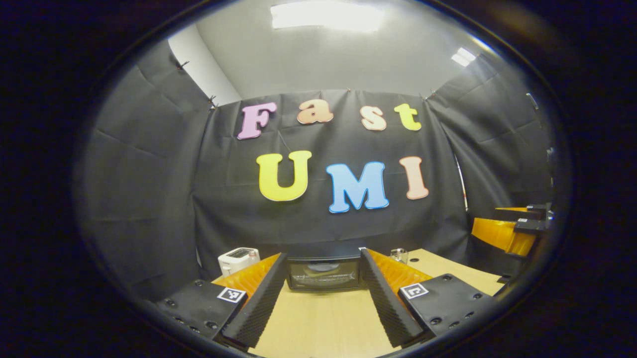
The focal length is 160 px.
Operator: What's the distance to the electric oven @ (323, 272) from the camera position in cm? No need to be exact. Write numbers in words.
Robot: forty-nine centimetres
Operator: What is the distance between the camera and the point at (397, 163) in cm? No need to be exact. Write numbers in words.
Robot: one hundred one centimetres
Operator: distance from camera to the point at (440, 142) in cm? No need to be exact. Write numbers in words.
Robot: ninety-six centimetres
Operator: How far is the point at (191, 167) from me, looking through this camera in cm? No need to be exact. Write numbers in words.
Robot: ninety-one centimetres
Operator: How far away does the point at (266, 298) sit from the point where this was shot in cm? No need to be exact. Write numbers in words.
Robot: seven centimetres
